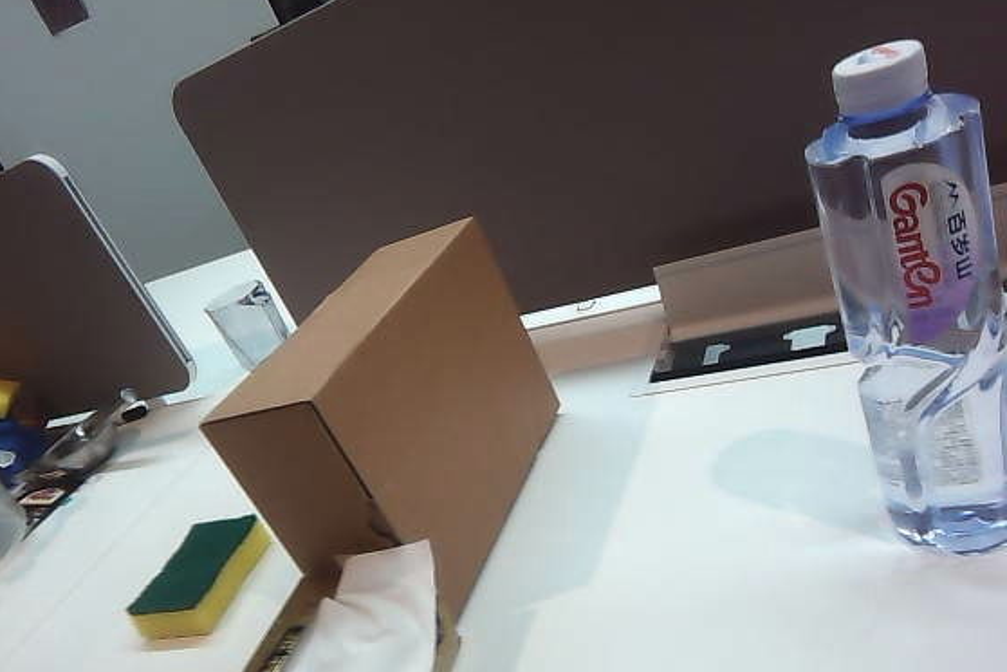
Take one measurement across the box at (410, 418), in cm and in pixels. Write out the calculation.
True size ≈ 19.1 cm
Opposite edges: (309, 315), (507, 517)
Apparent size = √((507 - 309)² + (517 - 315)²) = 283 px
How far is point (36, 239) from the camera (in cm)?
100.2
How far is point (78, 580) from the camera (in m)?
0.781
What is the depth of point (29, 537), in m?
0.930
